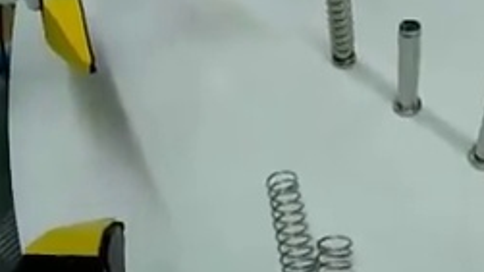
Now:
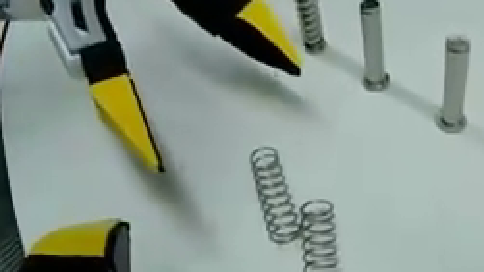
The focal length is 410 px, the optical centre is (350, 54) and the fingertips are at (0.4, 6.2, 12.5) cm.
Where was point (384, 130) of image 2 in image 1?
[412, 158]
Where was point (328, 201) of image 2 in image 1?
[348, 237]
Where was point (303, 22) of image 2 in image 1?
[335, 34]
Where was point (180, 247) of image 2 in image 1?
[186, 260]
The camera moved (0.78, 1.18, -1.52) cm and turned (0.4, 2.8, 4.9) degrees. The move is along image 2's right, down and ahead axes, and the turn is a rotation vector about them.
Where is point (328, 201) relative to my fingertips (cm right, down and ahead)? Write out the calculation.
Same point in image 1: (348, 237)
Lens distortion: too large to triangulate
Depth ~ 18.6 cm
Right of the camera ~ -1.0 cm
Down from the camera ~ 7.0 cm
Offset = (right, down, depth) - fingertips = (-1.0, 7.0, 18.6) - (0.4, 6.2, 12.5) = (-1.4, 0.8, 6.1) cm
Would closing now pinch that exact spot? no
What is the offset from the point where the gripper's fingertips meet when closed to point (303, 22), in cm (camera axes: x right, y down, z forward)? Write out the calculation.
Same point in image 1: (335, 34)
Lens distortion: small
With the camera's turn undone = (335, 34) rotated by (-0.4, -2.8, -4.9) degrees = (313, 39)
Shift in y = 39 - 22 = 17 px
Pixels from centre = 39 - 54 = -15 px
Depth = (focal length * move down - pixels from centre * move ahead) / shift = (410 * 1.18 - (-15) * (-1.52)) / 17 = (483.8 - 22.8) / 17 = 461 / 17 = 27.1 cm
Right of the camera = (x - centre x) * depth / focal length = (303 - 350) * 27.1 / 410 = -3.1 cm
Down from the camera = (y - centre y) * depth / focal length = (22 - 54) * 27.1 / 410 = -2.1 cm
Offset = (right, down, depth) - fingertips = (-3.1, -2.1, 27.1) - (0.4, 6.2, 12.5) = (-3.5, -8.3, 14.6) cm
Would closing now pinch that exact spot? no
